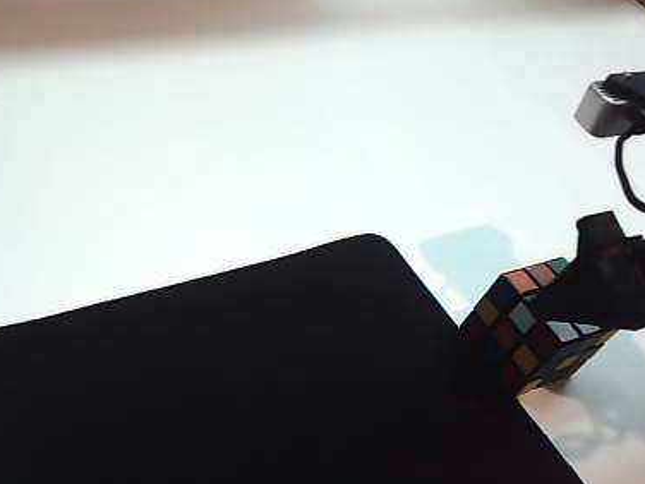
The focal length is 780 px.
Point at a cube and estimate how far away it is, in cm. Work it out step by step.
Pixel: (529, 352)
Endpoints: (499, 276), (567, 376)
Apparent span = sqrt((567 - 499)**2 + (376 - 276)**2) = 121 px
True span ~ 8.1 cm
Depth = focal length * true span / apparent span = 780 * 8.1 / 121 = 52.2 cm
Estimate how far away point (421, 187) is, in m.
0.620
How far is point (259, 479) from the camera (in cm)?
41.5
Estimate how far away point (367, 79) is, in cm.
70.6
